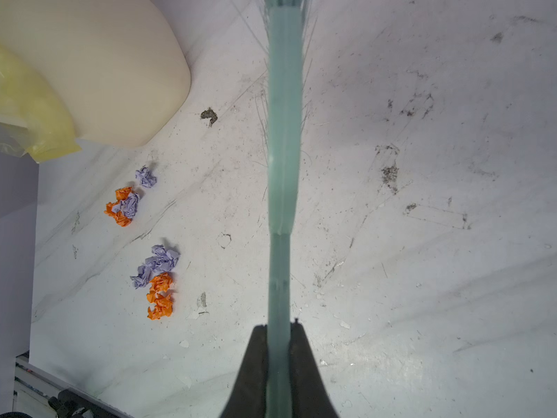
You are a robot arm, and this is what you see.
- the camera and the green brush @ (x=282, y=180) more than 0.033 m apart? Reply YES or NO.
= YES
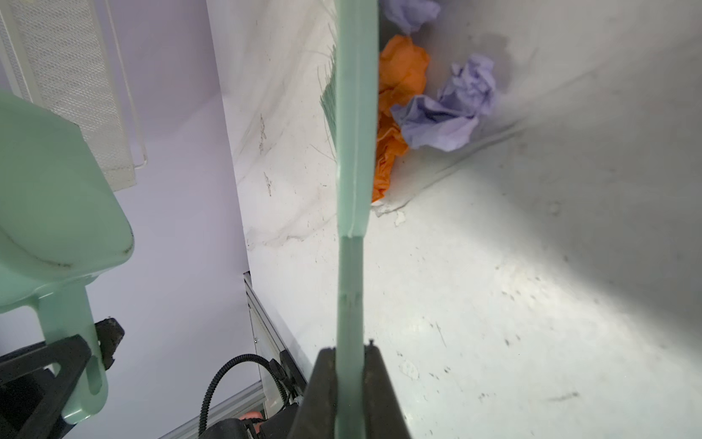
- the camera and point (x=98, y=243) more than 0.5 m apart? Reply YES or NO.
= NO
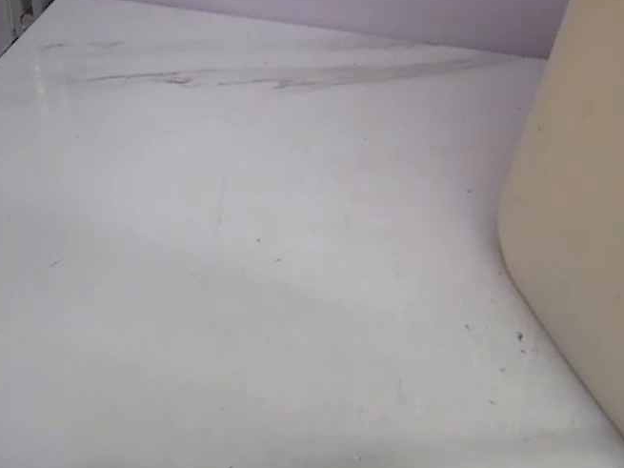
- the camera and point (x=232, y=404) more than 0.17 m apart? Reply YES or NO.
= YES
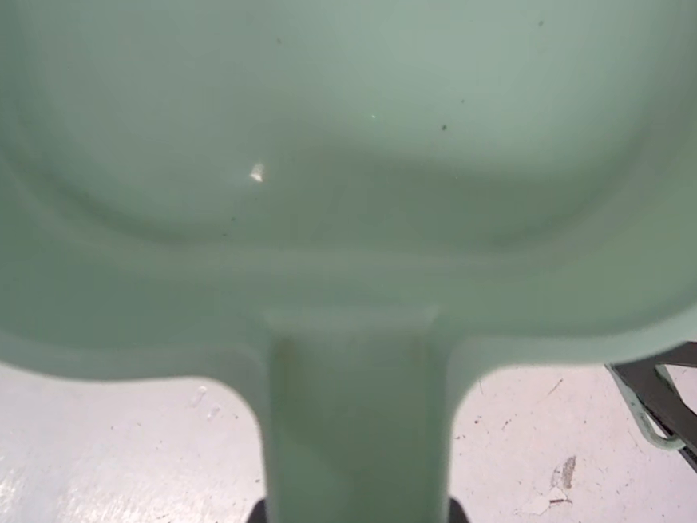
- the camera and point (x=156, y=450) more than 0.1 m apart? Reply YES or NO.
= YES
